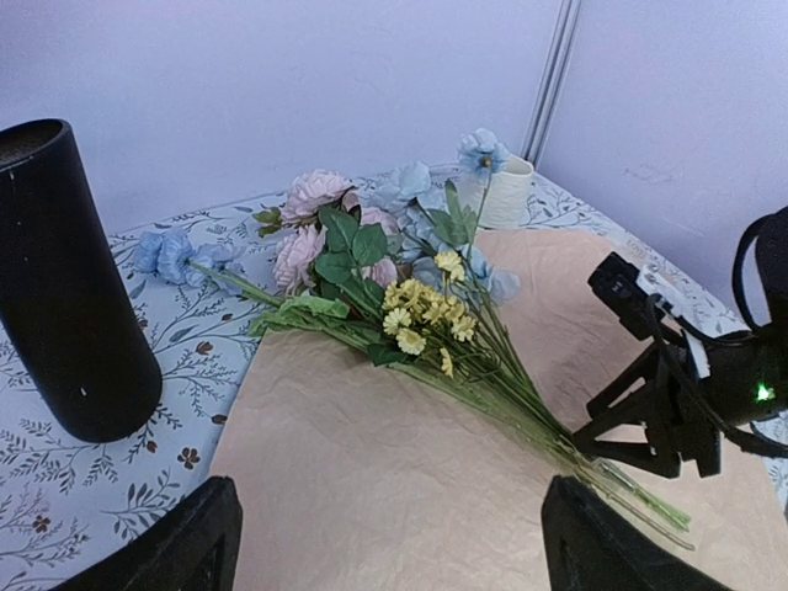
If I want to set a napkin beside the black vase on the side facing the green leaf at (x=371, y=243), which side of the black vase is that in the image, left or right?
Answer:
right
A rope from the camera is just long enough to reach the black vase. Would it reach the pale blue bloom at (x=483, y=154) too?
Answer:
no
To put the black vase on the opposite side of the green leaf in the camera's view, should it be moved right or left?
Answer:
right
